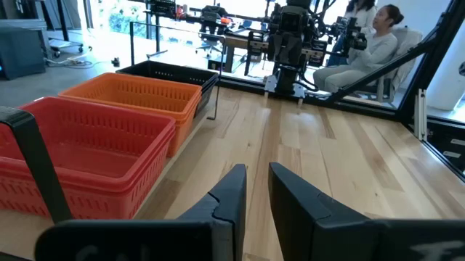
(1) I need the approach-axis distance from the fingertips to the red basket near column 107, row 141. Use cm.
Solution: around 17.0 cm
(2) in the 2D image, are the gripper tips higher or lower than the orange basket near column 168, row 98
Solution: lower
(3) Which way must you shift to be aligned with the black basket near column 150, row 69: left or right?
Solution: left
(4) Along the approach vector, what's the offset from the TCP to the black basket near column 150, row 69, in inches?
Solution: around 15.6 in
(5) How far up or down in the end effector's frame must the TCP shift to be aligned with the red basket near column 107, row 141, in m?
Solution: down by 0.053 m
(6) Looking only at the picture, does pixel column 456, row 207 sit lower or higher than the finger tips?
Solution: lower
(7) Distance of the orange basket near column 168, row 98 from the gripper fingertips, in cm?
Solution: around 29.3 cm
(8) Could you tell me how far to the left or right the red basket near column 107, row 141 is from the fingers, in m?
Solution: left by 0.168 m
